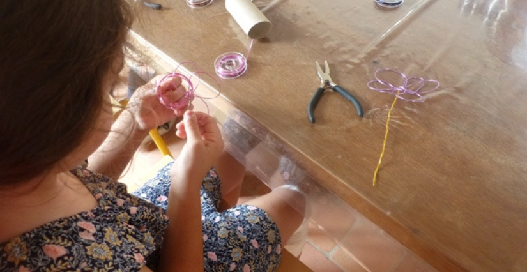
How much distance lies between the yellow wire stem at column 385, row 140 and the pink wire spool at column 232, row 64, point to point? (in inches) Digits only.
13

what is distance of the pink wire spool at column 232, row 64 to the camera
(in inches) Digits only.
45

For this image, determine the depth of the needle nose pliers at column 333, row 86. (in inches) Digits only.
42

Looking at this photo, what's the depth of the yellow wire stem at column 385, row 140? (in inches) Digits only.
40

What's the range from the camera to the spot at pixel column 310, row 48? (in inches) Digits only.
45

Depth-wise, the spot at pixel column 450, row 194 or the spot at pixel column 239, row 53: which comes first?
spot at pixel column 450, row 194

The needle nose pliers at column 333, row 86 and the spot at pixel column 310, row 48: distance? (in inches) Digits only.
4

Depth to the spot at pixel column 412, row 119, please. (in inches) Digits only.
41

